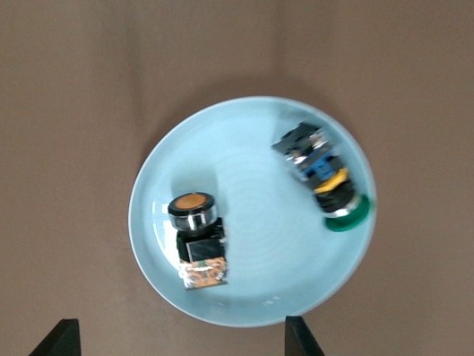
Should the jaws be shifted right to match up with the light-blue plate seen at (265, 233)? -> Yes.
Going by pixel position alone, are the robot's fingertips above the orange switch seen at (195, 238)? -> No.
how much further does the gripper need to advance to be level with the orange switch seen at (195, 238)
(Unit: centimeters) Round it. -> 9
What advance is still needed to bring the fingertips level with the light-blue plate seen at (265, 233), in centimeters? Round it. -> 12
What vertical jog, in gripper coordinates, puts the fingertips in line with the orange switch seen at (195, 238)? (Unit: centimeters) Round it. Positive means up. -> 2
